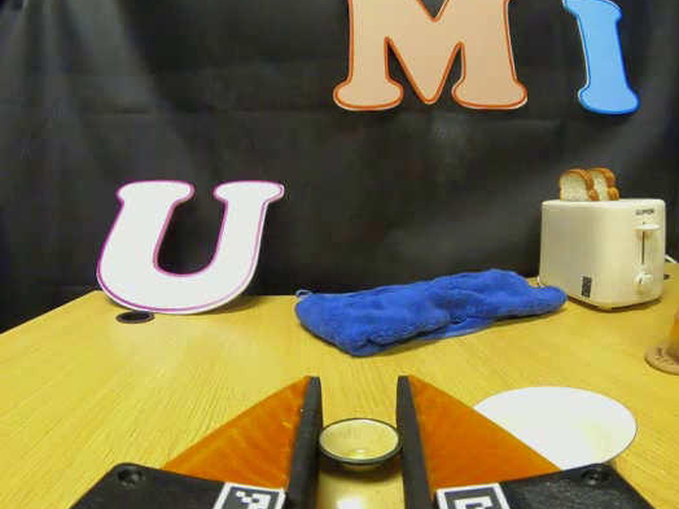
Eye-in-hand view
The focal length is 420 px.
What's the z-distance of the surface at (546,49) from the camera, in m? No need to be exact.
0.62 m, roughly.
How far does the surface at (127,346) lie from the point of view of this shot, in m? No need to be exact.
Roughly 0.41 m.
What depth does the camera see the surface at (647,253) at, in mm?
It's about 447 mm away.
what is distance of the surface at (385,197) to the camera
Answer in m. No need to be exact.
Depth: 0.69 m.
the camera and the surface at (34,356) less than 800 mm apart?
Yes.
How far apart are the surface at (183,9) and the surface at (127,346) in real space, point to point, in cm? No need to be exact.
Estimated: 62 cm.
